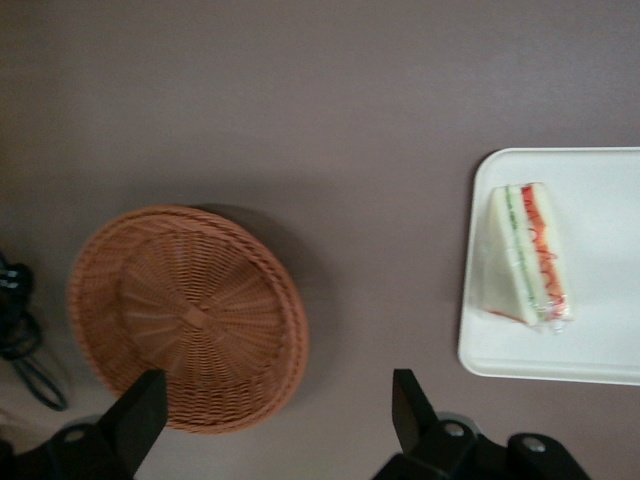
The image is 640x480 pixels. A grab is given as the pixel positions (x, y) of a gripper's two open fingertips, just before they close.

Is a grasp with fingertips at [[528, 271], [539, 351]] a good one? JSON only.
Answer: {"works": false, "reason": "slips"}

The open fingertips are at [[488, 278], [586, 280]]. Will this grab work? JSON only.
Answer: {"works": true}

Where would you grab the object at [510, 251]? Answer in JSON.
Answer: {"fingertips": [[482, 258], [582, 251]]}

